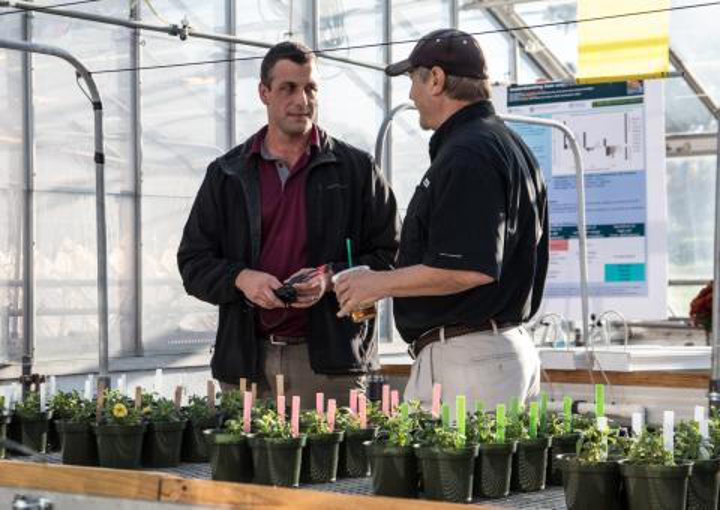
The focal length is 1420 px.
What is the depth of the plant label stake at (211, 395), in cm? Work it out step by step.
Opposite edges: (211, 379), (211, 408)
Physical span ≈ 5.7 cm
Apparent span = 408 − 379 = 29 px
Depth = focal length × physical span ÷ apparent span = 1420 × 5.7 ÷ 29 = 279.1 cm
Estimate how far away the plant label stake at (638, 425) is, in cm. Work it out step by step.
Opposite edges: (637, 411), (637, 436)
Physical span ≈ 3.7 cm
Apparent span = 436 − 411 = 25 px
Depth = focal length × physical span ÷ apparent span = 1420 × 3.7 ÷ 25 = 210.2 cm
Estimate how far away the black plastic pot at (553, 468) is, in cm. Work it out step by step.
Opposite edges: (566, 433), (554, 486)
Physical span ≈ 9.1 cm
Apparent span = √((566 − 554)² + (486 − 433)²) = 54 px
Depth = focal length × physical span ÷ apparent span = 1420 × 9.1 ÷ 54 = 239.3 cm
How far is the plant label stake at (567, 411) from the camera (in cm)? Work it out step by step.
Opposite edges: (567, 396), (567, 432)
Physical span ≈ 6.2 cm
Apparent span = 432 − 396 = 36 px
Depth = focal length × physical span ÷ apparent span = 1420 × 6.2 ÷ 36 = 244.6 cm
